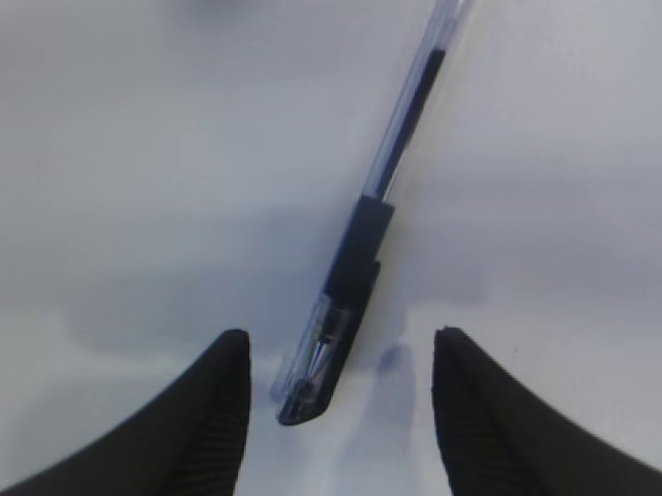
<question>How far must I push the gripper forward so the fingertips line up with the pen? Answer in cm.</question>
<answer>2.3</answer>
